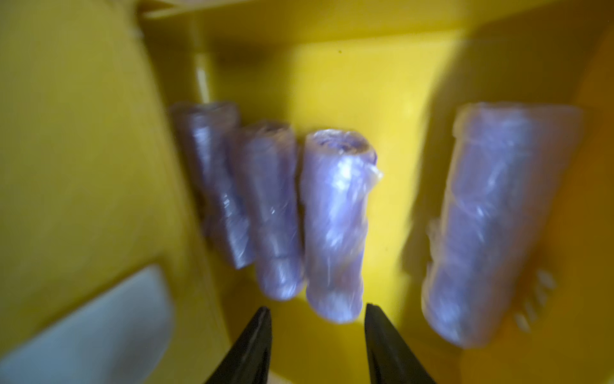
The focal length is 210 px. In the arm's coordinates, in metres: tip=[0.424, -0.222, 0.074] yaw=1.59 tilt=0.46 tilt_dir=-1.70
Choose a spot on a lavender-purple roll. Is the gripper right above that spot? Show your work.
Lavender-purple roll: at (516, 141)
Where the gripper would land: (329, 288)
Error right in the picture ~ 0.060 m
Error up in the picture ~ 0.070 m
Picture right, in the arm's axes = (cos(yaw), sin(yaw)) = (cos(1.59), sin(1.59)) = (-0.019, 1.000)
Picture up, in the arm's axes = (-sin(yaw), cos(yaw)) = (-1.000, -0.019)
Move = error right * picture right + error up * picture up = 0.060 * (-0.019, 1.000) + 0.070 * (-1.000, -0.019) = (-0.071, 0.059) m
Goal = tip + move = (0.424, -0.222) + (-0.071, 0.059) = (0.353, -0.163) m
Distance to move = sqrt((-0.071)**2 + 0.059**2) = 0.092 m
Lined up (within 0.02 m)? 0.092 >= 0.02, so no
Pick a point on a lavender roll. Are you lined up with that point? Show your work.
Lavender roll: at (340, 176)
Where the gripper would land: (329, 288)
Error right in the picture ~ 0.004 m
Error up in the picture ~ 0.057 m
Picture right, in the arm's axes = (cos(yaw), sin(yaw)) = (cos(1.59), sin(1.59)) = (-0.019, 1.000)
Picture up, in the arm's axes = (-sin(yaw), cos(yaw)) = (-1.000, -0.019)
Move = error right * picture right + error up * picture up = 0.004 * (-0.019, 1.000) + 0.057 * (-1.000, -0.019) = (-0.057, 0.003) m
Goal = tip + move = (0.424, -0.222) + (-0.057, 0.003) = (0.367, -0.219) m
Distance to move = sqrt((-0.057)**2 + 0.003**2) = 0.057 m
Lined up (within 0.02 m)? 0.057 >= 0.02, so no
